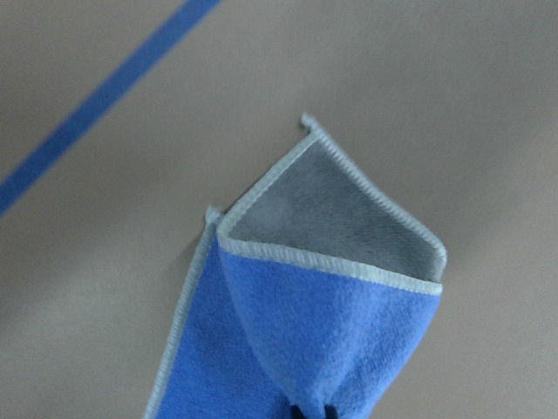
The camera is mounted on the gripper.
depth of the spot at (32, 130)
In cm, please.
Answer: 18.8 cm.
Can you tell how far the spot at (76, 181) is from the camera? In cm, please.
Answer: 19.4 cm.
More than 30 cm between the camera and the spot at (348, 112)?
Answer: No.
